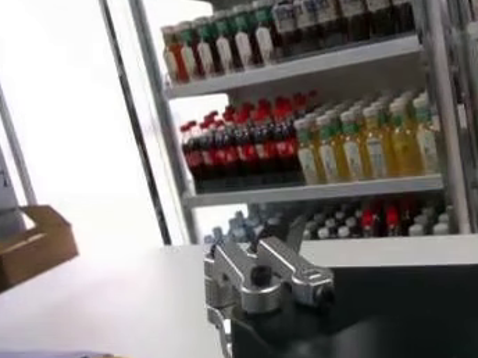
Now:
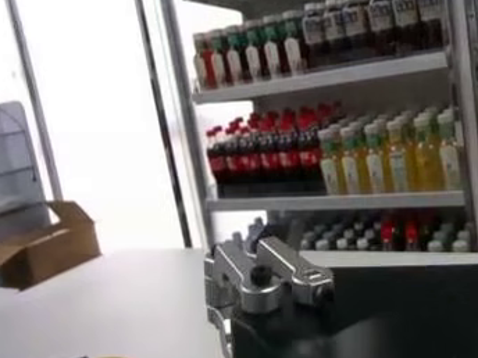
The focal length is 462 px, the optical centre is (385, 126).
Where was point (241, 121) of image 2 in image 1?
[215, 114]
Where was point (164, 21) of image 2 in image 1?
[132, 14]
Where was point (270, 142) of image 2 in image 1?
[246, 134]
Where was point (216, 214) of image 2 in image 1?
[195, 210]
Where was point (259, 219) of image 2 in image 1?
[239, 213]
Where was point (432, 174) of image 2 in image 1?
[410, 158]
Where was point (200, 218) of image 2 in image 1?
[180, 215]
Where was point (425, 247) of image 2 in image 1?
[407, 232]
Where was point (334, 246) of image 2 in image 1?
[315, 236]
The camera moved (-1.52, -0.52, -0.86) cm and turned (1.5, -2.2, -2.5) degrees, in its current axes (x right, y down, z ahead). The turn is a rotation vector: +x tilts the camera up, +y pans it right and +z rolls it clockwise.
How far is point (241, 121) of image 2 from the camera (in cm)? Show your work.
In image 1: (215, 114)
Lens distortion: small
Corrected for the turn = (215, 114) rotated by (-1.5, 2.2, 2.5) degrees = (235, 119)
Shift in x = 235 - 241 = -6 px, too small to triangulate
Depth by eye ~ 163.3 cm
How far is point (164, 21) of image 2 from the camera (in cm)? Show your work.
In image 1: (132, 14)
Lens distortion: small
Corrected for the turn = (132, 14) rotated by (-1.5, 2.2, 2.5) degrees = (161, 19)
Shift in x = 161 - 164 = -3 px, too small to triangulate
Depth by eye ~ 227.0 cm
